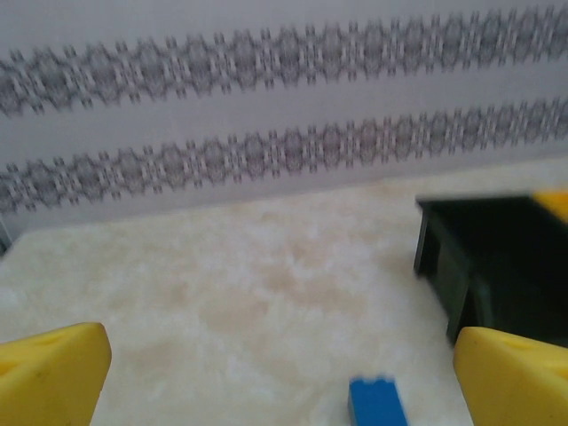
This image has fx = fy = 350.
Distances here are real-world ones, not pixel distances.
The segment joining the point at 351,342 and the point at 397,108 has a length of 14.7 inches.
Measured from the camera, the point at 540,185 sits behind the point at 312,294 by 6.7 inches.
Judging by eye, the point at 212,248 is 17.8 inches from the camera.
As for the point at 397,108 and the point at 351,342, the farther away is the point at 397,108.
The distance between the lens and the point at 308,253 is 16.8 inches.
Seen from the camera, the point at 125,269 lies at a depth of 16.7 inches.
